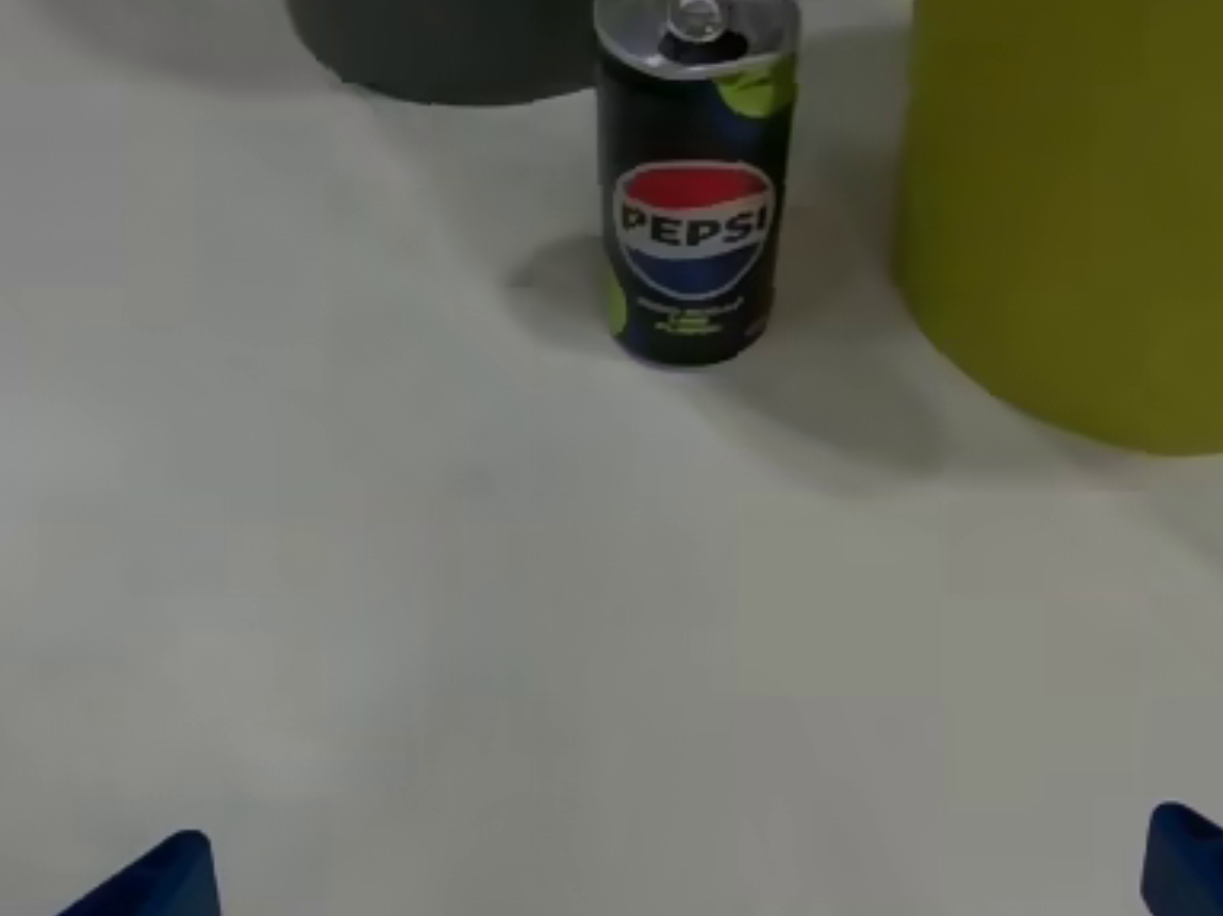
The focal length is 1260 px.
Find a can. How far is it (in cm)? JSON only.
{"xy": [700, 90], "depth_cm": 30.1}
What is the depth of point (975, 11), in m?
0.298
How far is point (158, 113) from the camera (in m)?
0.449
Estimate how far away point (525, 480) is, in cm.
34.9
